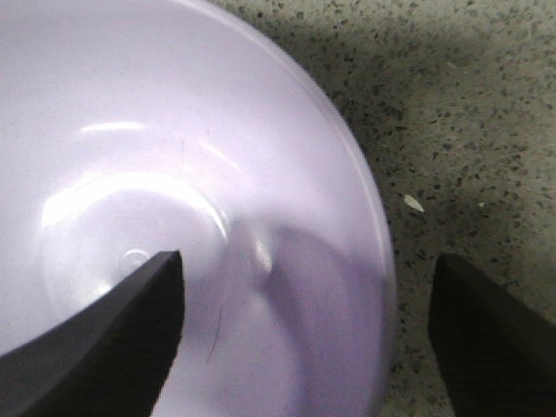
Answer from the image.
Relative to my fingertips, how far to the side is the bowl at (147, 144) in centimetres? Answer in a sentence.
Seen from the wrist camera, the bowl at (147, 144) is offset from the fingertips by 5.0 centimetres to the left.
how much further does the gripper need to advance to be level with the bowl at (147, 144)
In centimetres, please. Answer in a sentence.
The bowl at (147, 144) lies ahead of the gripper tips, along the gripper axis, by 4.1 centimetres.
